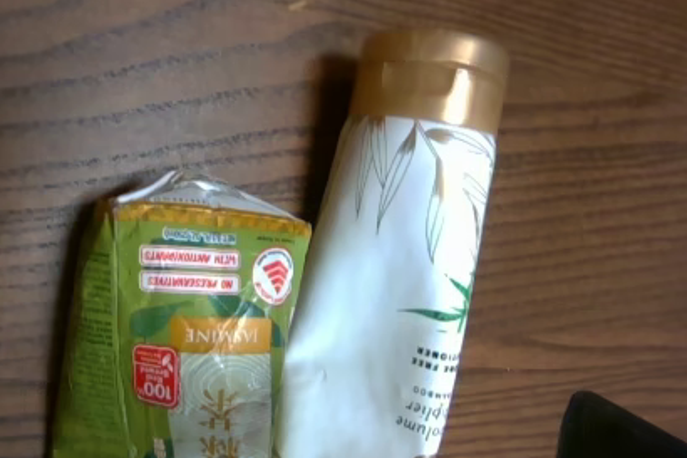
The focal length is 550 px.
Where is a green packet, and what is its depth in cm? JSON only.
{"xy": [191, 260], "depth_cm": 13.1}
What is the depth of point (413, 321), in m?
0.161
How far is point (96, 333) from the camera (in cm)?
13.5
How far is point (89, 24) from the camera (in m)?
0.162
